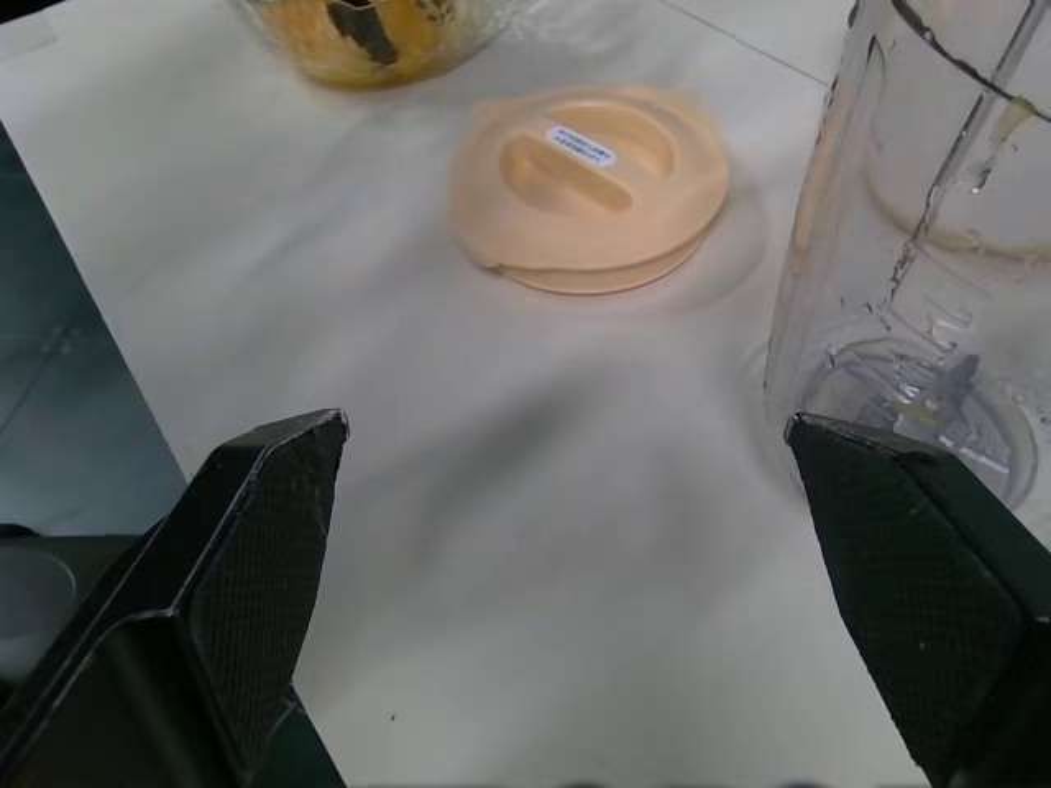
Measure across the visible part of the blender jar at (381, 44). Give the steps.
Real size ≈ 12.8 cm
Edge pixels: (271, 44), (483, 44)
Apparent size = 483 − 271 = 212 px
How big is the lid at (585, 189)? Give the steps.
Real size ≈ 12.4 cm
Edge pixels: (452, 189), (726, 189)
Apparent size = 726 − 452 = 274 px
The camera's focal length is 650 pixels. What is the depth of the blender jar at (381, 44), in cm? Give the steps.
Distance = focal length × real size ÷ apparent size = 650 × 12.8 ÷ 212 = 39.2 cm
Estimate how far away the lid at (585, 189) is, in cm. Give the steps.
Distance = focal length × real size ÷ apparent size = 650 × 12.4 ÷ 274 = 29.4 cm
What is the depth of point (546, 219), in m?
0.281
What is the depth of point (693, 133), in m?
0.305
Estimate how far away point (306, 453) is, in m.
0.085
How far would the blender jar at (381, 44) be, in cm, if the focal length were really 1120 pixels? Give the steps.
Distance = focal length × real size ÷ apparent size = 1120 × 12.8 ÷ 212 = 67.6 cm
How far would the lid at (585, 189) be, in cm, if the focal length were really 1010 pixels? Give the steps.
Distance = focal length × real size ÷ apparent size = 1010 × 12.4 ÷ 274 = 45.7 cm
